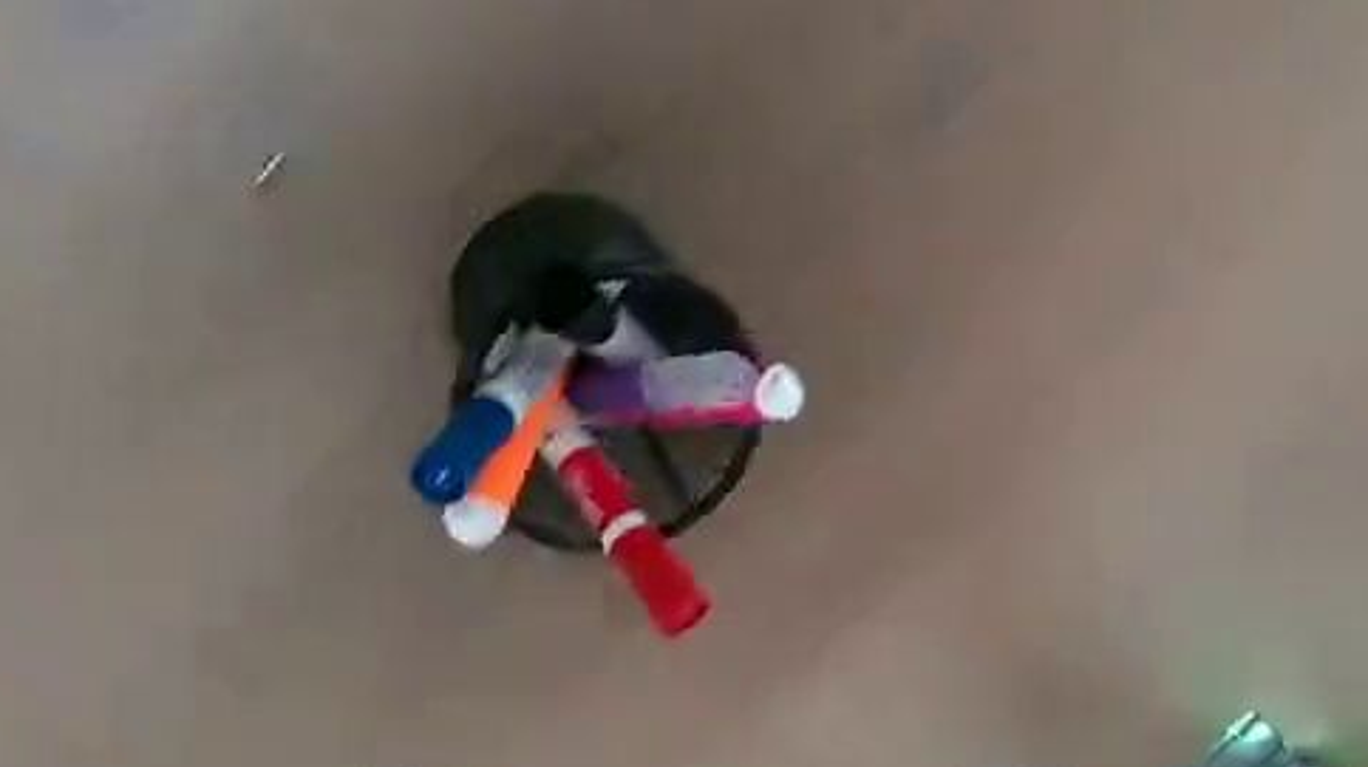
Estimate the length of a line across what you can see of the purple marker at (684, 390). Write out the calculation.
Physical size ~ 2.0 cm
Edges: (683, 356), (687, 427)
Size in pixels = sqrt((687 - 683)**2 + (427 - 356)**2) = 71 px
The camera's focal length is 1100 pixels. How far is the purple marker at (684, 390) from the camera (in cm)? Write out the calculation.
Depth = focal length * physical size / size in pixels = 1100 * 2.0 / 71 = 31.0 cm
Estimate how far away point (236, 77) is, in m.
0.326
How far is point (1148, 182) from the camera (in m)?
0.443
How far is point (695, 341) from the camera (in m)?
0.328
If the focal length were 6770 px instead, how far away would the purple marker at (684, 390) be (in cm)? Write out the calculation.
Depth = focal length * physical size / size in pixels = 6770 * 2.0 / 71 = 190.7 cm
